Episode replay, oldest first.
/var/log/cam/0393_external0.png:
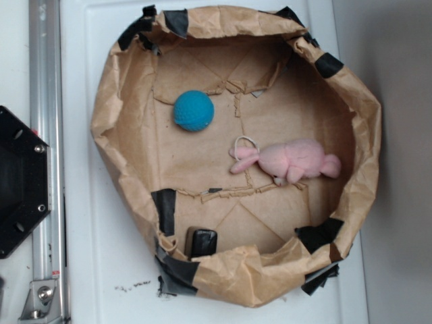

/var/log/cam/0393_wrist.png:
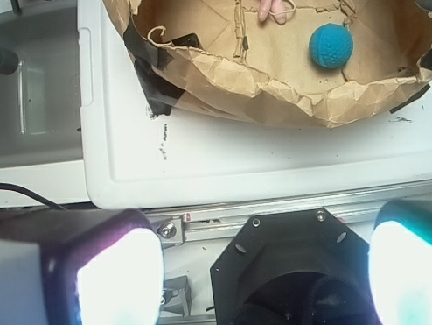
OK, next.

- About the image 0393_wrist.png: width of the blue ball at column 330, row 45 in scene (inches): 1.6
